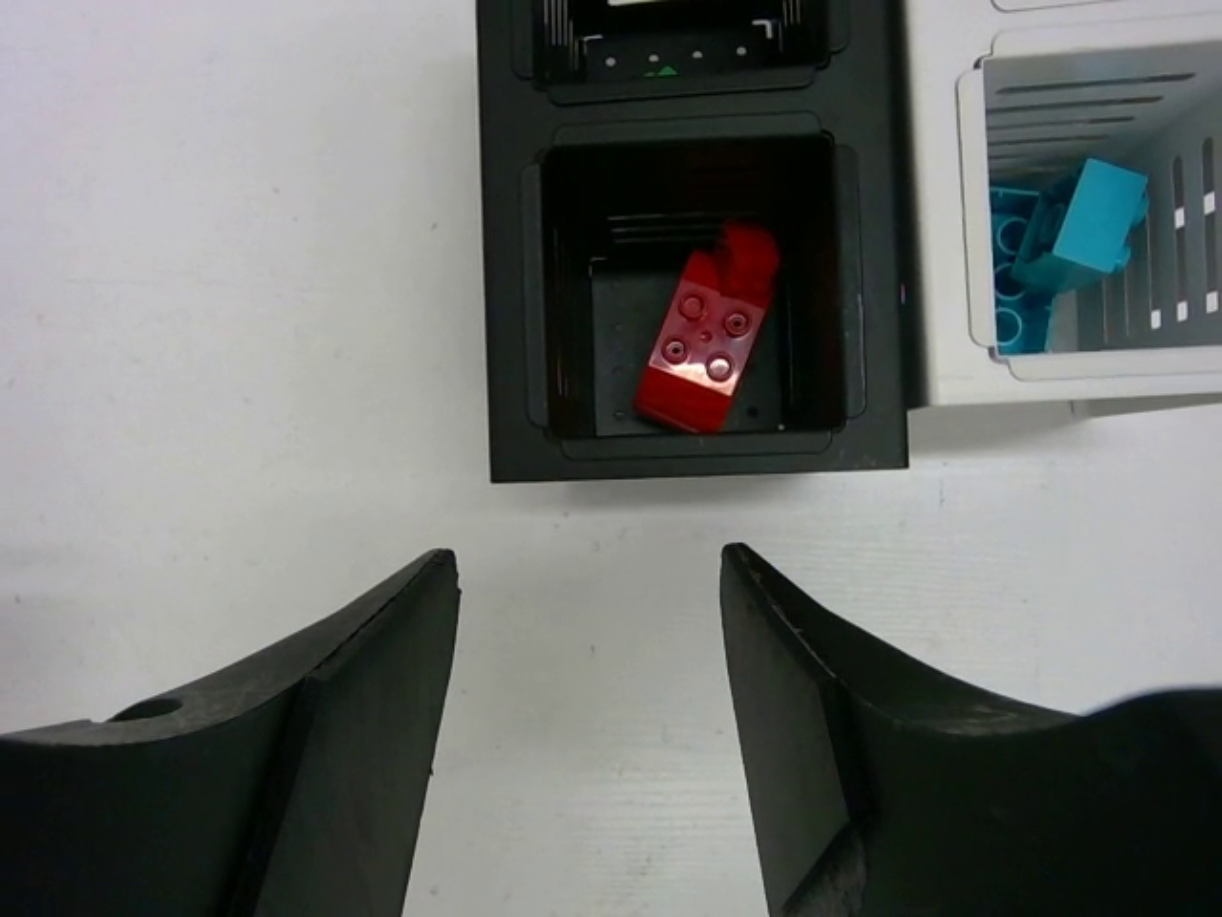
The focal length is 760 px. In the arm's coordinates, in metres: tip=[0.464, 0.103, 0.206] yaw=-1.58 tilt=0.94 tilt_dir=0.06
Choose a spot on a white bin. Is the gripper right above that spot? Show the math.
White bin: at (1054, 85)
Going straight down, the gripper lands at: (642, 533)
Error right in the image ≈ 0.119 m
Error up in the image ≈ 0.122 m
Image right, in the arm's axes = (cos(yaw), sin(yaw)) = (cos(-1.58), sin(-1.58)) = (-0.009, -1.000)
Image up, in the arm's axes = (-sin(yaw), cos(yaw)) = (1.000, -0.009)
Move = error right * image right + error up * image up = 0.119 * (-0.009, -1.000) + 0.122 * (1.000, -0.009) = (0.121, -0.120) m
Goal = tip + move = (0.464, 0.103) + (0.121, -0.120) = (0.585, -0.017) m
Distance to move = sqrt(0.121^2 + (-0.120)^2) = 0.170 m
Lined up (within 0.02 m)? 0.170 >= 0.02, so no
